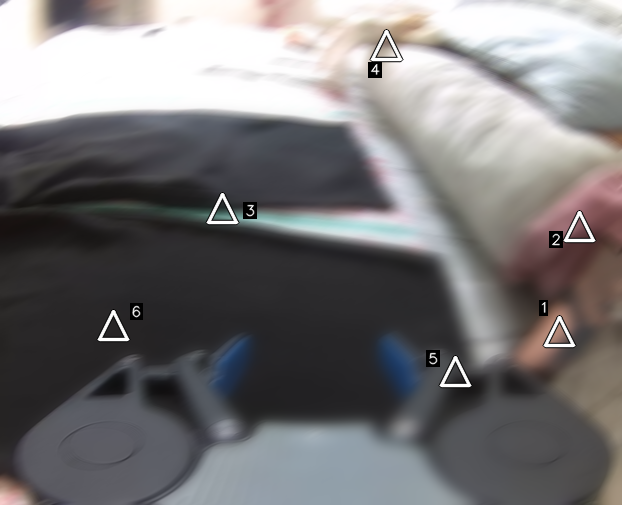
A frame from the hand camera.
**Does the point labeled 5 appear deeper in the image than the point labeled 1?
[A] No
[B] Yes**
A

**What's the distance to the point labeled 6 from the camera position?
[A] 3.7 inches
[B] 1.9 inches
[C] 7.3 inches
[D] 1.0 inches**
C

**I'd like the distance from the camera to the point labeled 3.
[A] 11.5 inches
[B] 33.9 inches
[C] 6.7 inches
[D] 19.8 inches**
A

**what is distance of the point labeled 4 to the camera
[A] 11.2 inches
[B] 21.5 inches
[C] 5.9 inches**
B

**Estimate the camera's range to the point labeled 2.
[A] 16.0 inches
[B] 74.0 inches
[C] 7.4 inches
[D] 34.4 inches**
C

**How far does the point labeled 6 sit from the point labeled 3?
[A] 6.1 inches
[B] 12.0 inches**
A

